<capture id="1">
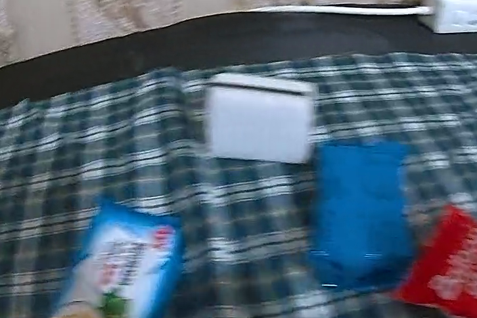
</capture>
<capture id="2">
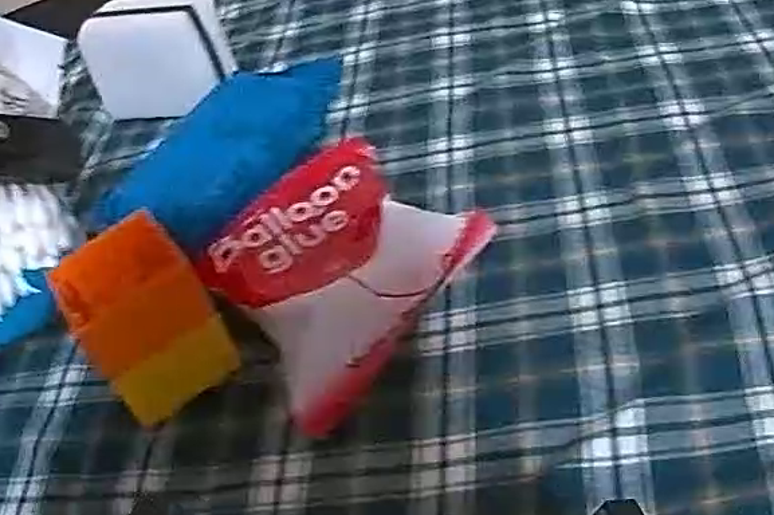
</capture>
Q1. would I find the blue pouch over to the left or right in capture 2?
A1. left

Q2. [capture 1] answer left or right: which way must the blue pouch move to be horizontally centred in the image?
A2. left

